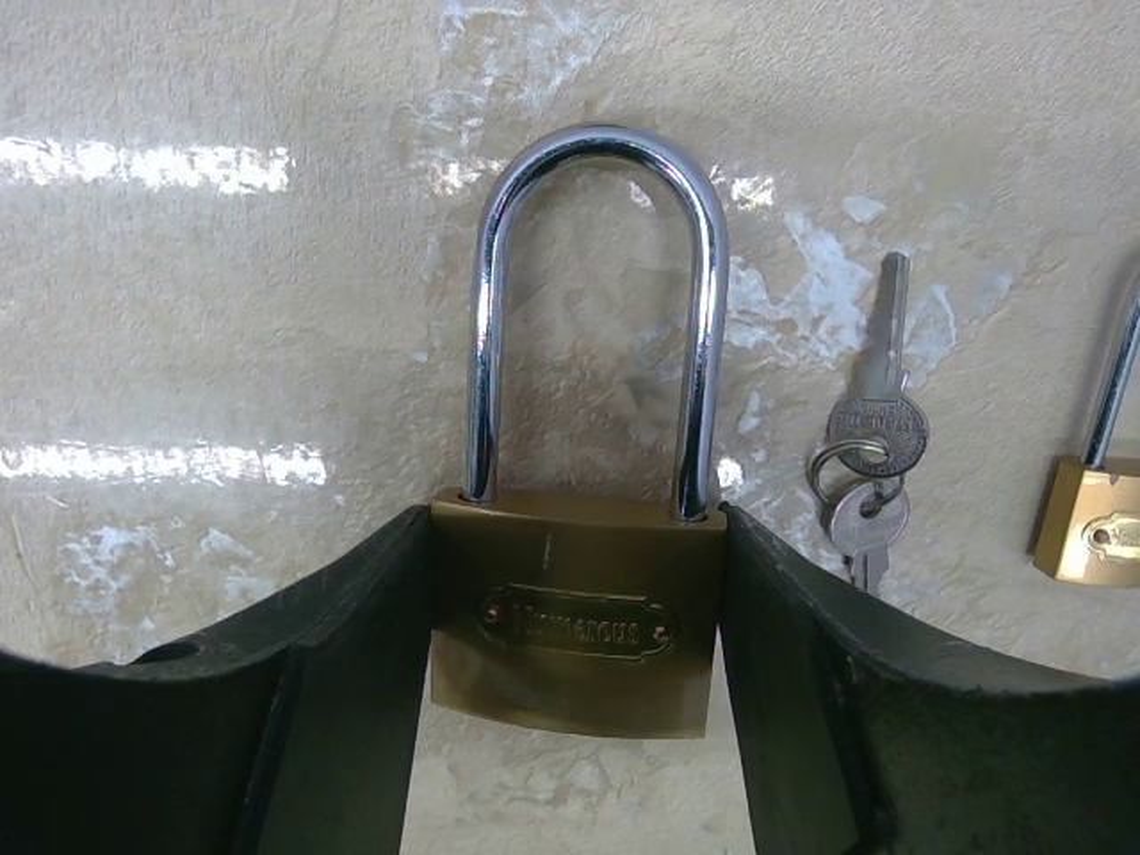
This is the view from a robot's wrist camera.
| estimated width of the brass padlock at 579,601 | 4.6cm |
| the brass padlock at 579,601 max extent | 11.3cm |
